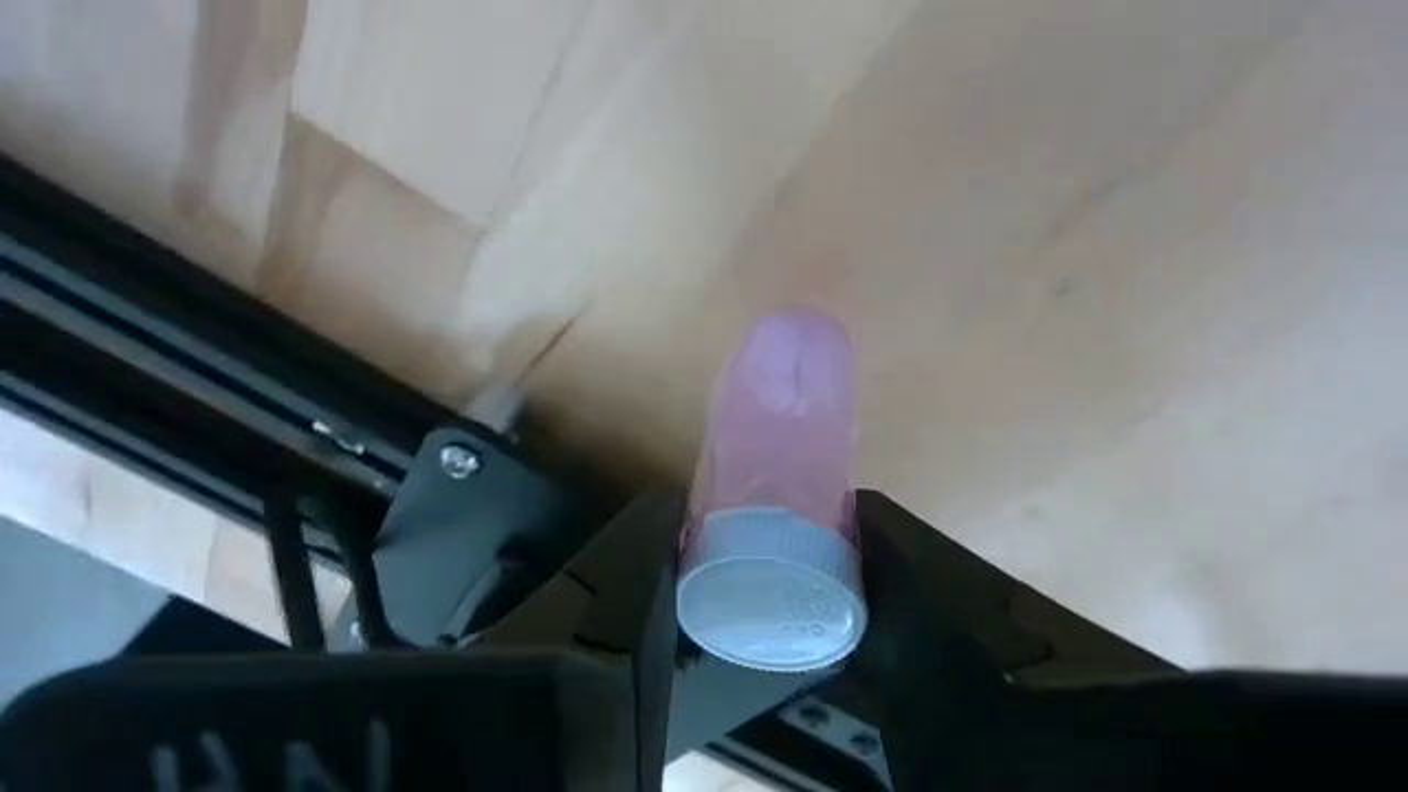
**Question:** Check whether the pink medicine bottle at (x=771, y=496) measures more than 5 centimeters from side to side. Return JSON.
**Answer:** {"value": false}

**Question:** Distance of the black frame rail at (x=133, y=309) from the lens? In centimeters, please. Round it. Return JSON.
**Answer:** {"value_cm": 17}

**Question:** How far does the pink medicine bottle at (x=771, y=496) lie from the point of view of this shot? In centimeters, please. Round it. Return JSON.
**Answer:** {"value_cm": 10}

